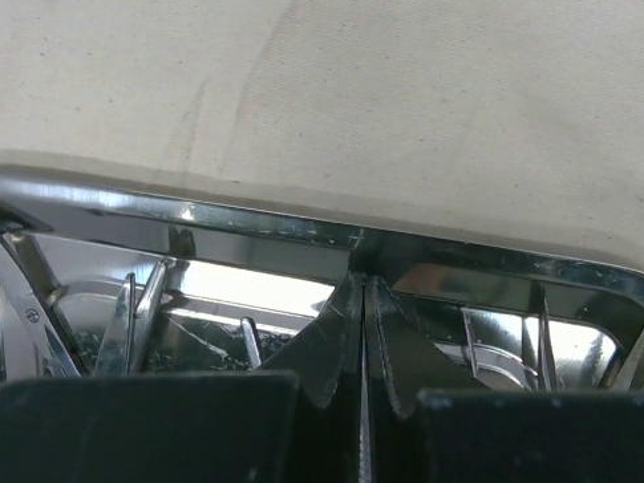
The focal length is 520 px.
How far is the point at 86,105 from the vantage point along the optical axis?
6.18 inches

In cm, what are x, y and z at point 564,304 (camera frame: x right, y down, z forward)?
(6.5, 1.7, 13.5)

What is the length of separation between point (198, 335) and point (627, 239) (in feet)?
0.42

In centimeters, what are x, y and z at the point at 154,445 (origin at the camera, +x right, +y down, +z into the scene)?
(-1.0, 1.2, 3.3)

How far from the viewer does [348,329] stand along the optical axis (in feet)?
0.34

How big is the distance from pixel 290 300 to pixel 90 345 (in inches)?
2.84

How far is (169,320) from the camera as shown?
16.8cm

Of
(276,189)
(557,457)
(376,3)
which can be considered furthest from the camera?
(276,189)

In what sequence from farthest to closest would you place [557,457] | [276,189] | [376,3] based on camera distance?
[276,189] > [376,3] > [557,457]

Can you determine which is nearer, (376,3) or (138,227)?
(376,3)

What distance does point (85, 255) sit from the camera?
16.9 centimetres

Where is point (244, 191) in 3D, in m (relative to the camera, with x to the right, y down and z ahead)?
(-0.022, -0.014, 0.153)

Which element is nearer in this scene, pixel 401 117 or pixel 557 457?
pixel 557 457

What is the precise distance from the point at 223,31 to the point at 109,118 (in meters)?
0.04

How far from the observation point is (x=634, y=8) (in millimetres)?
115

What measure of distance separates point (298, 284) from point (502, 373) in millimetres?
64

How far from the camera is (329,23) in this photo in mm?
134

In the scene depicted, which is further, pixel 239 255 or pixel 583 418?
pixel 239 255

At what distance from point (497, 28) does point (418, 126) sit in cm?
3.1

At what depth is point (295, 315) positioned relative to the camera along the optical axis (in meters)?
0.16

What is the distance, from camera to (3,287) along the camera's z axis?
17.9 centimetres

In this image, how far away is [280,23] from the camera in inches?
5.38

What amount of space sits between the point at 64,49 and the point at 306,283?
0.316ft
